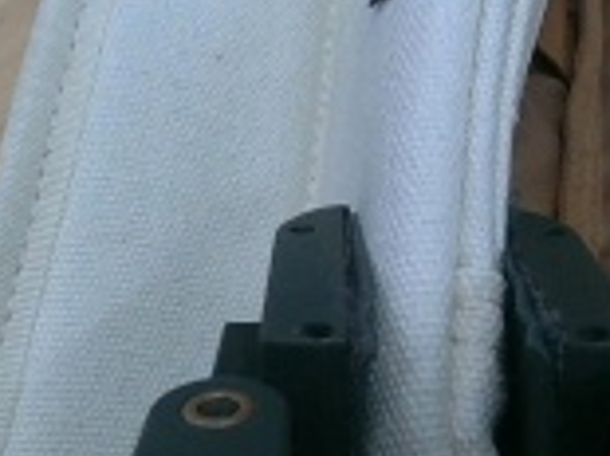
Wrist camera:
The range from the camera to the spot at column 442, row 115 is 0.11 m.
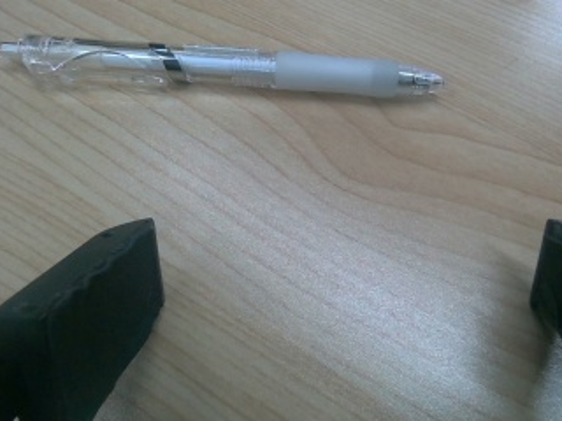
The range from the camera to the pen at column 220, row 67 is 0.12 m.
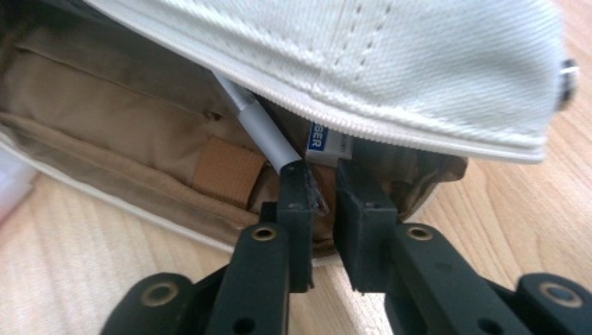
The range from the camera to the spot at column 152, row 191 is 0.13 m.
